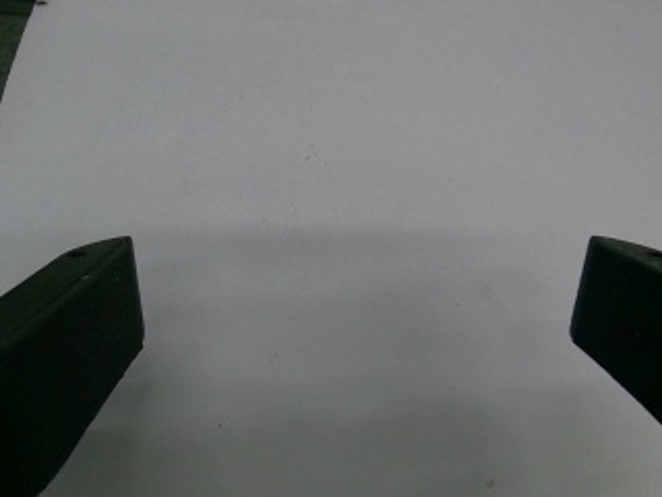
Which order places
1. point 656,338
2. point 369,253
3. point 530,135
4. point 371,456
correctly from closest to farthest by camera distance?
point 656,338
point 371,456
point 369,253
point 530,135

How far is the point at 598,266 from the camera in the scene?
8.8 centimetres

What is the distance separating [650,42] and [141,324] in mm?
248

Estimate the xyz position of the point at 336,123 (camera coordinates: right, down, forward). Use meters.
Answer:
(0.002, -0.042, 0.152)

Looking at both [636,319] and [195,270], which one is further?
[195,270]

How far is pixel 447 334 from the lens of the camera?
12.0 centimetres

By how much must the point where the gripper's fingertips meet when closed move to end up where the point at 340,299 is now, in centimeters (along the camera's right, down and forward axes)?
(-0.6, 1.2, 0.9)

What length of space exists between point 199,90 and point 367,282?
87 millimetres

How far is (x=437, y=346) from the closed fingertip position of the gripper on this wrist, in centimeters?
3.1

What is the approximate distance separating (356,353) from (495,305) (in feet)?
0.141

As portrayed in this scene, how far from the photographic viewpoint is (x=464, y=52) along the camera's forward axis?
0.600 ft

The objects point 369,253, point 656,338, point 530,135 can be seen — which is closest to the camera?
point 656,338

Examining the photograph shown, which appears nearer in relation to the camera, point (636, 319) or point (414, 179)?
point (636, 319)

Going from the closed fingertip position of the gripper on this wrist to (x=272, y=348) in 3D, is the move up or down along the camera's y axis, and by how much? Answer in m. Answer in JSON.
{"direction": "down", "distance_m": 0.023}

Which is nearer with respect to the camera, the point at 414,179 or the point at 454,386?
the point at 454,386

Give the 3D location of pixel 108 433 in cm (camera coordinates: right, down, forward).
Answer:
(-4.8, 4.0, 9.7)

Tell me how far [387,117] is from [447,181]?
0.105ft

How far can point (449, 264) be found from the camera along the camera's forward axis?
131 mm

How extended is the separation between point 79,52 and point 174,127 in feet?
0.154

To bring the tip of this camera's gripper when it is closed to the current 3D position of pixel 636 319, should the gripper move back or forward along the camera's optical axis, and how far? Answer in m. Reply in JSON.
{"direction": "back", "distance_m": 0.031}

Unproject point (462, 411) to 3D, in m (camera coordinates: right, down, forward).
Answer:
(0.032, 0.040, 0.110)

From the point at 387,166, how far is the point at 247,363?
77 millimetres

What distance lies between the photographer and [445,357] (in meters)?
0.117

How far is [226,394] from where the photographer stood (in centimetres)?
10.4

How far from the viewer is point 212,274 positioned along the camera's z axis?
0.118 metres

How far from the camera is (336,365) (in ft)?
0.367

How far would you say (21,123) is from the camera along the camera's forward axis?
0.133 metres
